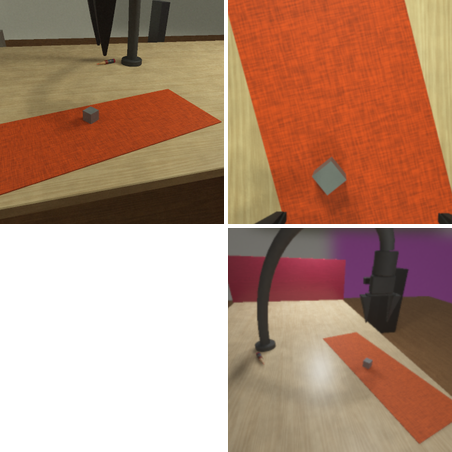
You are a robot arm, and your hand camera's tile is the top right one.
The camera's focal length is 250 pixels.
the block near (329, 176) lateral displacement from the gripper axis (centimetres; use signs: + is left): 2.7
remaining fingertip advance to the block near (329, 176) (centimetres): 15.3
